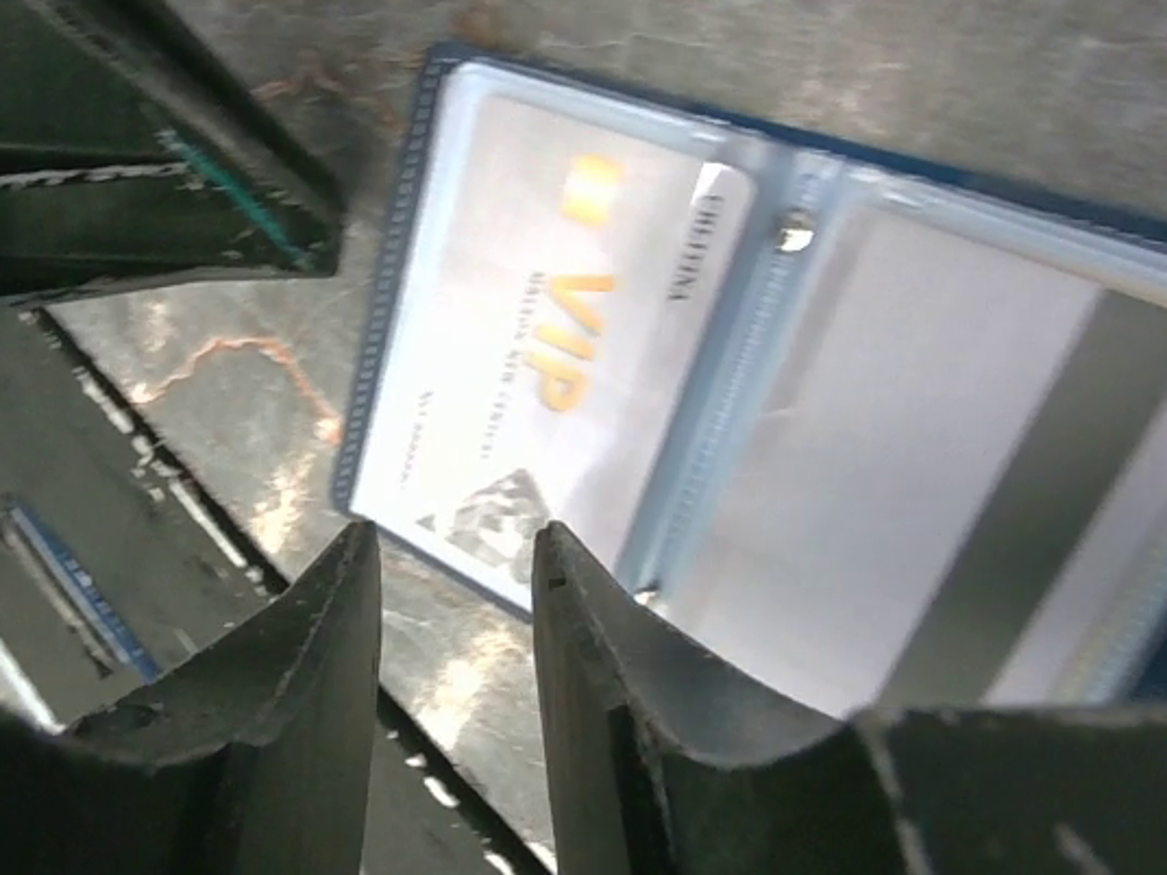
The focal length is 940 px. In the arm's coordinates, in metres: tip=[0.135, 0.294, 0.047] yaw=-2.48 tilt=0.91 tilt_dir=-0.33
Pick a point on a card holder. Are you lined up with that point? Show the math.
Card holder: at (908, 403)
Going straight down, the gripper lands at: (572, 495)
Error right in the picture ~ 0.057 m
Error up in the picture ~ 0.021 m
Picture right, in the arm's axes = (cos(yaw), sin(yaw)) = (cos(-2.48), sin(-2.48)) = (-0.789, -0.614)
Picture up, in the arm's axes = (-sin(yaw), cos(yaw)) = (0.614, -0.789)
Move = error right * picture right + error up * picture up = 0.057 * (-0.789, -0.614) + 0.021 * (0.614, -0.789) = (-0.032, -0.052) m
Target = tip + move = (0.135, 0.294) + (-0.032, -0.052) = (0.103, 0.242) m
Length of the move = sqrt((-0.032)**2 + (-0.052)**2) = 0.061 m
Lined up (within 0.02 m)? 0.061 >= 0.02, so no
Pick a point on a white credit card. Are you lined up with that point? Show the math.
White credit card: at (575, 244)
Going straight down, the gripper lands at: (572, 495)
Error right in the picture ~ 0.000 m
Error up in the picture ~ 0.047 m
Picture right, in the arm's axes = (cos(yaw), sin(yaw)) = (cos(-2.48), sin(-2.48)) = (-0.789, -0.614)
Picture up, in the arm's axes = (-sin(yaw), cos(yaw)) = (0.614, -0.789)
Move = error right * picture right + error up * picture up = 0.000 * (-0.789, -0.614) + 0.047 * (0.614, -0.789) = (0.029, -0.037) m
Target = tip + move = (0.135, 0.294) + (0.029, -0.037) = (0.164, 0.257) m
Length of the move = sqrt(0.029**2 + (-0.037)**2) = 0.047 m
Lined up (within 0.02 m)? 0.047 >= 0.02, so no
